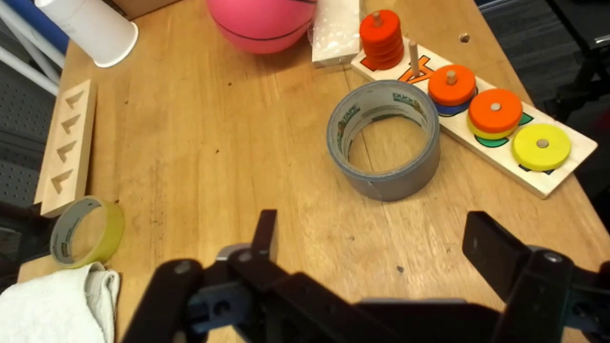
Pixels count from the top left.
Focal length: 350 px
the grey duct tape roll at x=400, y=183 width, estimated (centimetres) = 9
Euclidean distance the wooden peg board at x=574, y=147 to the yellow tape roll at x=114, y=234 (centimetres) = 44
the wooden peg board vs the yellow tape roll at x=114, y=234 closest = wooden peg board
